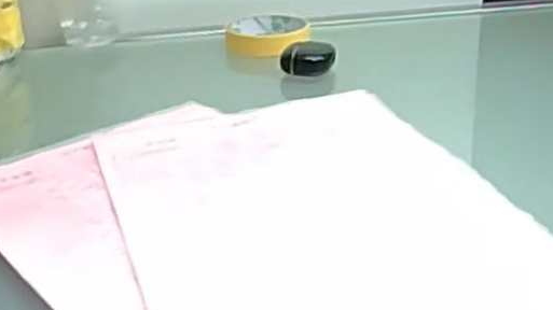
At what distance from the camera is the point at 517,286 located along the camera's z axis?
380 mm

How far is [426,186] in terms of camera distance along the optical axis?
0.442 m

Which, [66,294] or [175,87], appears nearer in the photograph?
[66,294]

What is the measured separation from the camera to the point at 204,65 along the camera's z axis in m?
0.768

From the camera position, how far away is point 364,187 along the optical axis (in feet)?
1.474

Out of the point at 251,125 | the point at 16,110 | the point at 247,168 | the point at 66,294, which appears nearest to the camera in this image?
the point at 66,294

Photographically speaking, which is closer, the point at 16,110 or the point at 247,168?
the point at 247,168

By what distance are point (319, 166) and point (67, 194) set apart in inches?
6.24

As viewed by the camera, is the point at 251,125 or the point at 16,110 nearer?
the point at 251,125

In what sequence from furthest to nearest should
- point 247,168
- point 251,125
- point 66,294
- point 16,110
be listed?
point 16,110 → point 251,125 → point 247,168 → point 66,294

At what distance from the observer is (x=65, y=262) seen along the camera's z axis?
1.300 ft

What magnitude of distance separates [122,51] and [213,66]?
0.319 feet

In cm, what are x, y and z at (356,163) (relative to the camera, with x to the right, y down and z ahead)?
(4.8, 0.4, 47.4)

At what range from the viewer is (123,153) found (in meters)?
0.516

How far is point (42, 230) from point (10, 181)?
7.7cm

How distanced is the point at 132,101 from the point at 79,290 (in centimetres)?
43.0

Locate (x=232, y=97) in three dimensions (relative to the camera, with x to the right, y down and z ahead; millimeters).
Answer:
(-45, -58, 769)

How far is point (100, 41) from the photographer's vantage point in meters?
0.787

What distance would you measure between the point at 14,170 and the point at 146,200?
0.367ft

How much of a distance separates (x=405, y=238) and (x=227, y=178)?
0.392 feet

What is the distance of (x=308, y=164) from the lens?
482mm

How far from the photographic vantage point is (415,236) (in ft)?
1.351

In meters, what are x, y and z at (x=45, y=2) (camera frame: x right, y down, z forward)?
(-0.244, -0.161, 0.773)
